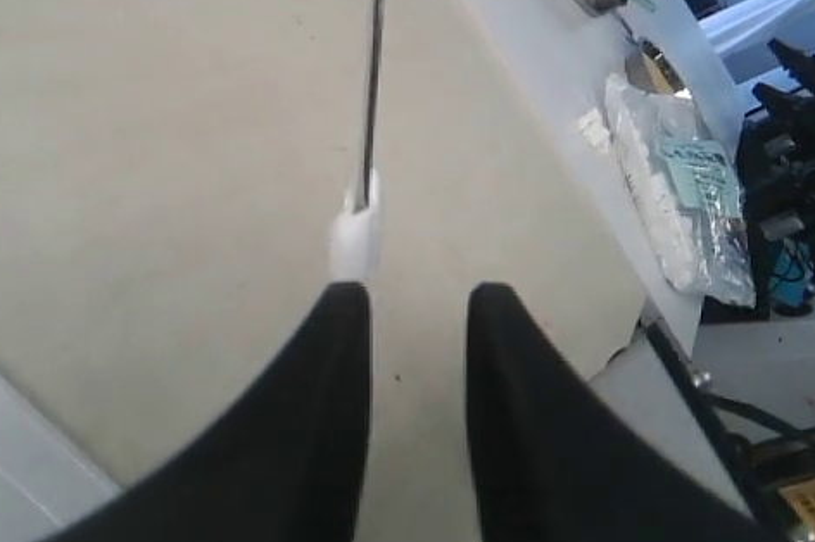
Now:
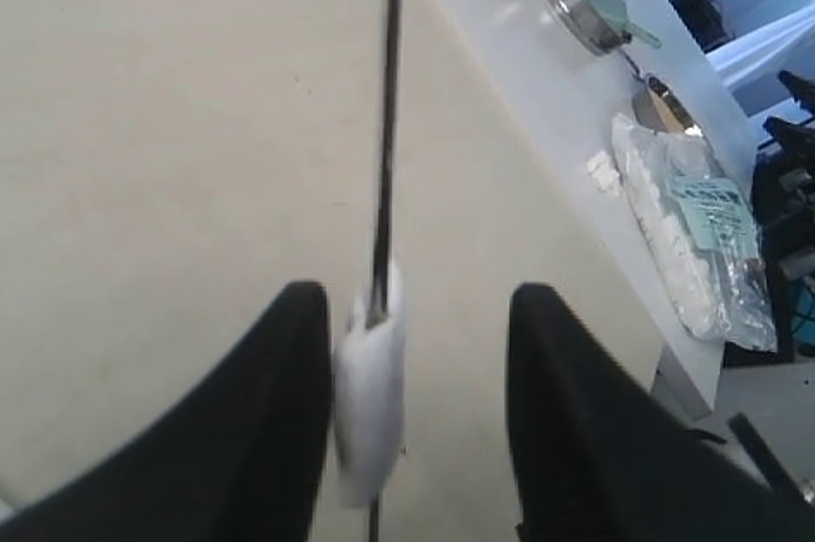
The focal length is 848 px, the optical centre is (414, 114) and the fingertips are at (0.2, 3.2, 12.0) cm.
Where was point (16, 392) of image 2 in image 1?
[41, 307]
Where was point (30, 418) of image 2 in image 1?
[54, 331]
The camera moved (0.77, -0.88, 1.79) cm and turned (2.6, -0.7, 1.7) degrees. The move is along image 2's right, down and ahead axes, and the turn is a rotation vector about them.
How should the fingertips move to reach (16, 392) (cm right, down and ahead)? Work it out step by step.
Match in image 1: (41, 307)
Lens distortion: small
Without the rotation = (41, 307) rotated by (-2.6, 0.7, -1.7) degrees = (55, 358)
Disparity in x = 55 − 16 = 39 px
Pixels from centre = 55 − 414 = -359 px
Depth = (focal length × move right − pixels from centre × move ahead) ÷ disparity = (848 × 0.77 − (-359) × 1.79) ÷ 39 = (652.96 − (-642.61)) ÷ 39 = 1295.57 ÷ 39 = 33.2 cm
Right of the camera ≈ -15.4 cm
Down from the camera ≈ 10.8 cm
Offset = (right, down, depth) − fingertips = (-15.4, 10.8, 33.2) − (0.2, 3.2, 12.0) = (-15.6, 7.6, 21.2) cm
Would the fingertips close on that exact spot? no
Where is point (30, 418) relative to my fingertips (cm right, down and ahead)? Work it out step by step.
Match in image 1: (54, 331)
Lens distortion: small
Without the rotation = (54, 331) rotated by (-2.6, 0.7, -1.7) degrees = (69, 382)
Disparity in x = 69 − 30 = 39 px
Pixels from centre = 69 − 414 = -345 px
Depth = (focal length × move right − pixels from centre × move ahead) ÷ disparity = (848 × 0.77 − (-345) × 1.79) ÷ 39 = (652.96 − (-617.55)) ÷ 39 = 1270.51 ÷ 39 = 32.6 cm
Right of the camera ≈ -14.6 cm
Down from the camera ≈ 11.5 cm
Offset = (right, down, depth) − fingertips = (-14.6, 11.5, 32.6) − (0.2, 3.2, 12.0) = (-14.8, 8.3, 20.6) cm
Would the fingertips close on that exact spot? no
